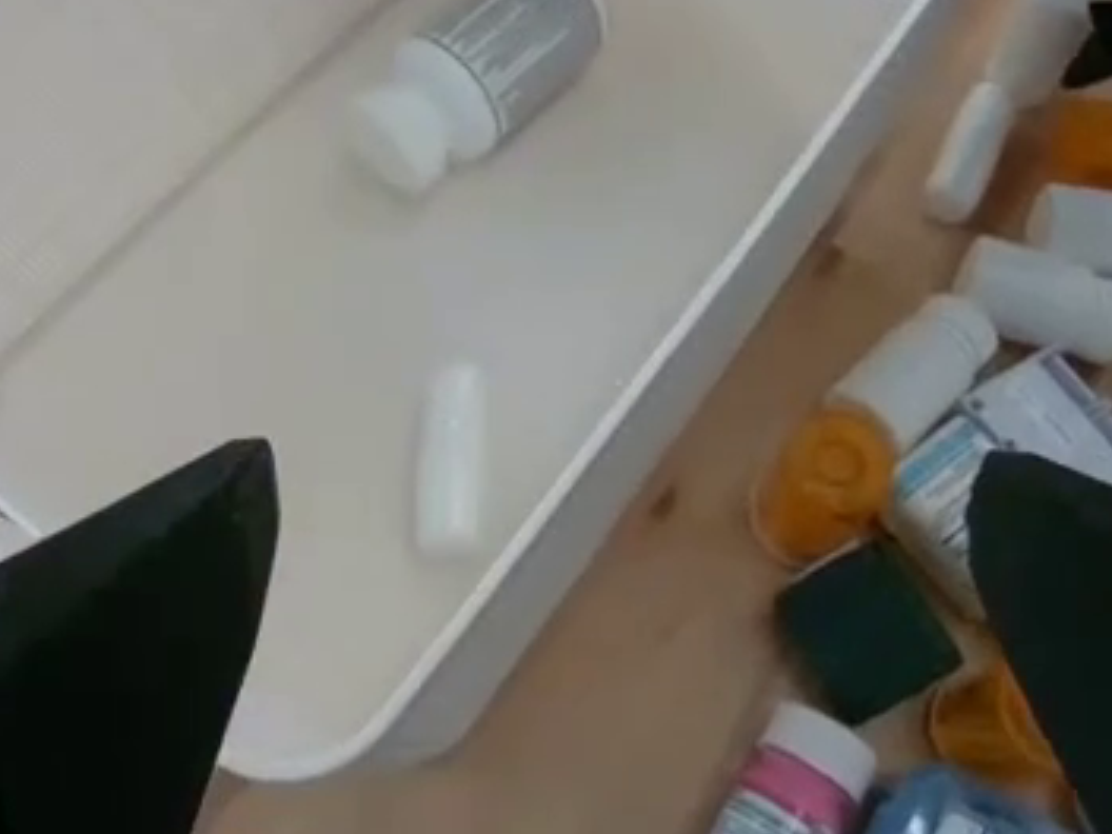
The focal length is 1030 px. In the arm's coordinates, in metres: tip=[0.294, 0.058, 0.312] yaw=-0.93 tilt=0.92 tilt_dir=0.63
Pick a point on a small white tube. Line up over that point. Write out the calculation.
Small white tube: pixel (453, 456)
Where the gripper would land: (545, 820)
Offset right in the image ≈ -0.038 m
Offset up in the image ≈ 0.133 m
Image right, in the arm's axes = (cos(yaw), sin(yaw)) = (cos(-0.93), sin(-0.93)) = (0.598, -0.802)
Image up, in the arm's axes = (-sin(yaw), cos(yaw)) = (0.802, 0.598)
Move = offset right × image right + offset up × image up = -0.038 × (0.598, -0.802) + 0.133 × (0.802, 0.598) = (0.084, 0.110) m
New position = tip + move = (0.294, 0.058) + (0.084, 0.110) = (0.378, 0.168) m
Distance to move = √(0.084² + 0.110²) = 0.138 m
Lined up already (within 0.02 m)? 0.138 ≥ 0.02, so no
